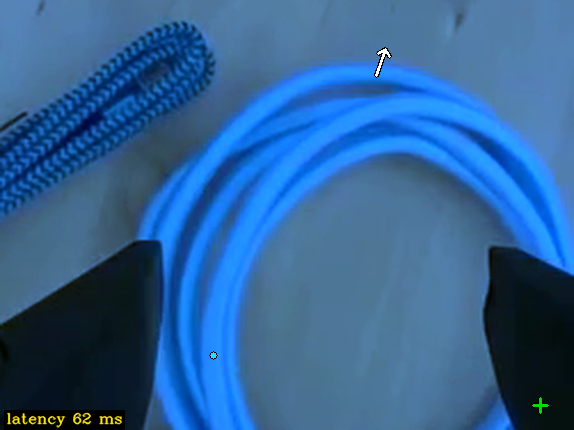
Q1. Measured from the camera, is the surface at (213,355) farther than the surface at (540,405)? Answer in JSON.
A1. {"result": true}

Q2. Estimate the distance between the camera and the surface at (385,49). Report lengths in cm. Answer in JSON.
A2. {"result_cm": 23}

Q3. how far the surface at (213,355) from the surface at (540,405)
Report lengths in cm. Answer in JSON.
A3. {"result_cm": 12}

